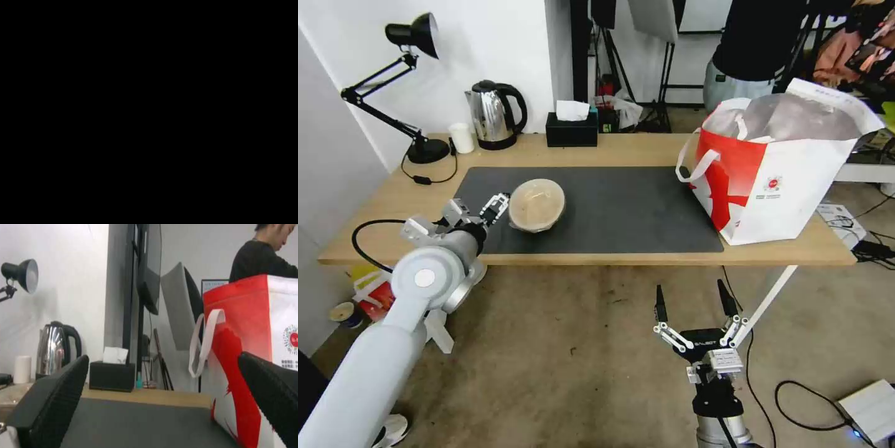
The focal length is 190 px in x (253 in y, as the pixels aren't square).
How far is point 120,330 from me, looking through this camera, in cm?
Maybe 122.6 cm.
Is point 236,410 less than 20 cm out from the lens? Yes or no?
no
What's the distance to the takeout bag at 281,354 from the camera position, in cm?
I'd estimate 33.5 cm.
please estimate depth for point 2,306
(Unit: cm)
Estimated at 105.0 cm.
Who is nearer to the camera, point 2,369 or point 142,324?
Point 2,369, I think.
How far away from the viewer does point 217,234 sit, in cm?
316.0 cm or so.
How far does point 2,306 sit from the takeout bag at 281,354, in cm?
~129.9 cm
